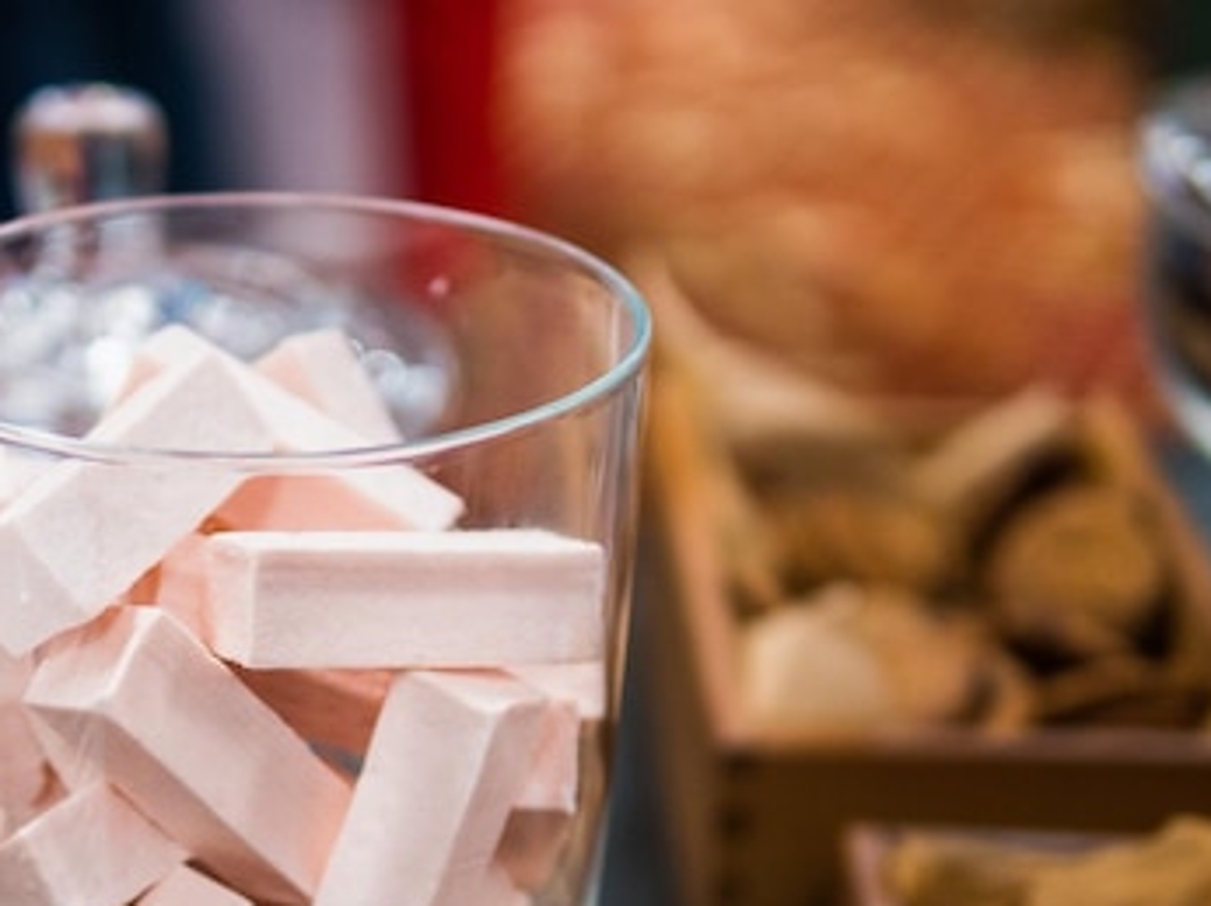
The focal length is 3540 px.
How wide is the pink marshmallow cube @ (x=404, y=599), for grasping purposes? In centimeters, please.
About 2.7 centimeters.
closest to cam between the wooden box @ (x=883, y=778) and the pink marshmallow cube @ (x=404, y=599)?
The pink marshmallow cube.
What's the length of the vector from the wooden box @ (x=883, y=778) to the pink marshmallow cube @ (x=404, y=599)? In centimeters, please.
About 29.7 centimeters.
